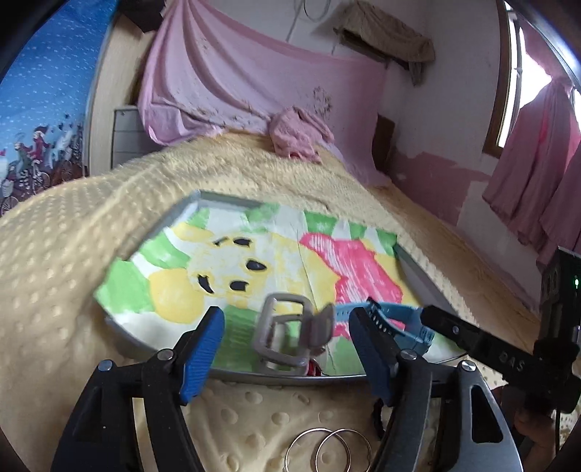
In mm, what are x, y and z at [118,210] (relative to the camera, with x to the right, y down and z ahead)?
(-209, -53, 216)

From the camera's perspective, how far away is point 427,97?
43.20 inches

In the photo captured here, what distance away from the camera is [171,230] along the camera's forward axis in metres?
0.217

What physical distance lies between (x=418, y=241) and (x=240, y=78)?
1.347m

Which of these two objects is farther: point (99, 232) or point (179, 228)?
point (179, 228)

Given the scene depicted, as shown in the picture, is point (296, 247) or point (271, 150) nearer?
point (296, 247)

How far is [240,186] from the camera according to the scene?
0.418m

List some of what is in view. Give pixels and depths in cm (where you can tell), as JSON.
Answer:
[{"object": "yellow dotted blanket", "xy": [55, 272]}, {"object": "pink cloth", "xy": [297, 134], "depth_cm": 98.7}, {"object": "watch strap", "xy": [391, 316]}, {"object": "grey tray", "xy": [189, 209], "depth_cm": 26.8}]

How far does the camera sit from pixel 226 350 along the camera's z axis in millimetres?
144

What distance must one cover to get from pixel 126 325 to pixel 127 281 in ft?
0.107

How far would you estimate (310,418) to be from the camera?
0.112 metres

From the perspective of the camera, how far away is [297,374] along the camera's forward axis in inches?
4.55

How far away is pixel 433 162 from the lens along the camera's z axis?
44.47 inches

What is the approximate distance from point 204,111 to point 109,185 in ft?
3.075

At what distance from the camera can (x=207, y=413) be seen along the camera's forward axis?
3.85 inches

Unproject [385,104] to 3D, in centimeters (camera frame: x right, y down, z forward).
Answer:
(76.1, -115.3, 133.4)

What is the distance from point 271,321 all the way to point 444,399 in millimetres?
117

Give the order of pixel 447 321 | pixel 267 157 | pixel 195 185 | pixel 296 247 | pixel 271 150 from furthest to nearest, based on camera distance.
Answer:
1. pixel 271 150
2. pixel 267 157
3. pixel 195 185
4. pixel 296 247
5. pixel 447 321
